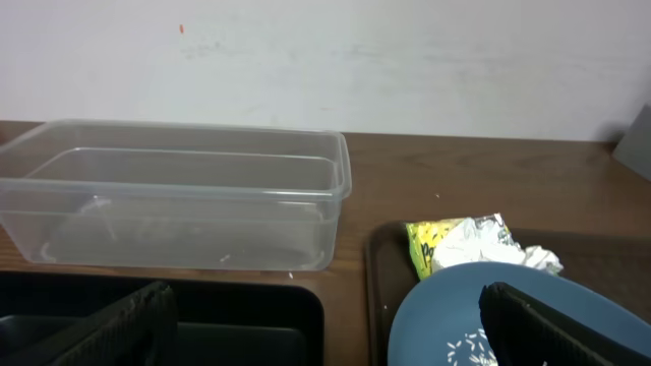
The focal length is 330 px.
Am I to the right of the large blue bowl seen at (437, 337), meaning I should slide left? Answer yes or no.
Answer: No.
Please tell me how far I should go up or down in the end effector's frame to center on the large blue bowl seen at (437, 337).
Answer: Down 0.15m.
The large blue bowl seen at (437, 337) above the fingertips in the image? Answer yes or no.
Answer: No.
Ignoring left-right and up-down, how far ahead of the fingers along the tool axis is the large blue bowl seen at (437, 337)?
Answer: 0.10m.
